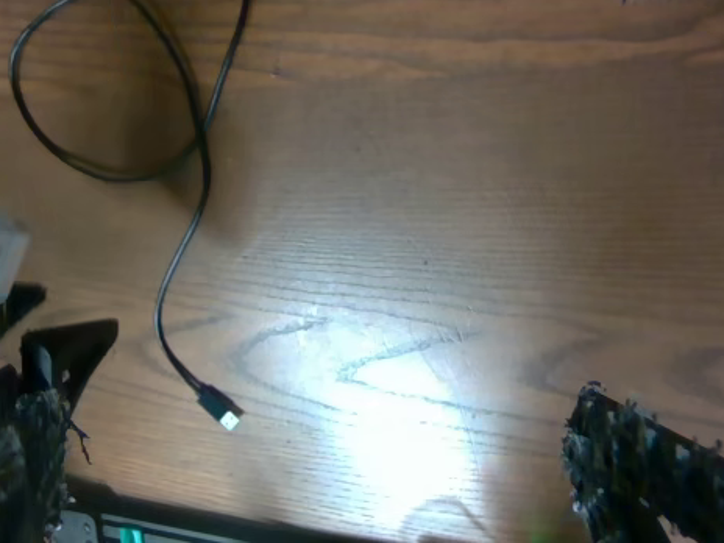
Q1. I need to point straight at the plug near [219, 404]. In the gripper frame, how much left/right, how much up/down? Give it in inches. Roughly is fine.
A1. 3 left, 9 down

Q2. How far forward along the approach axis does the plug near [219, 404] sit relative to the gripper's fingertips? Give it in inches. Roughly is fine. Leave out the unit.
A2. 11

